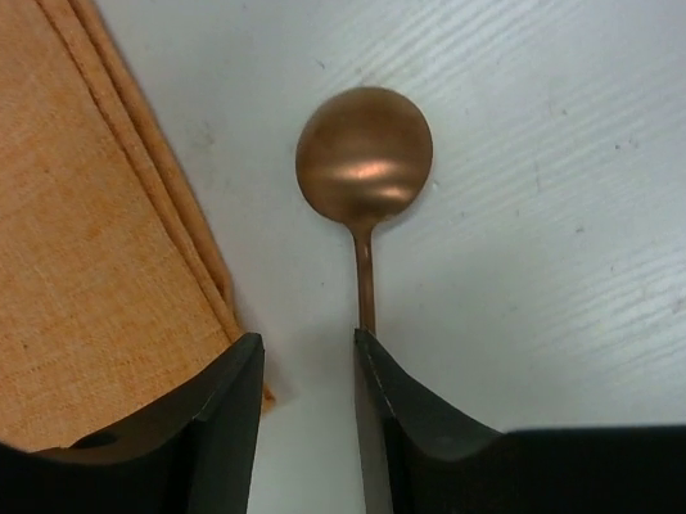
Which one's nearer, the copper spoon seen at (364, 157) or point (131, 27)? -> copper spoon seen at (364, 157)
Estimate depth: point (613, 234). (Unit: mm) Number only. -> 175
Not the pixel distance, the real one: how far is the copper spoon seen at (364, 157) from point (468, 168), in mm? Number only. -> 39
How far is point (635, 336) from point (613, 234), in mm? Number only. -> 37
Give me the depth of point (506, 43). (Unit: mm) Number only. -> 172
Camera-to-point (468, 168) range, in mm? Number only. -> 180
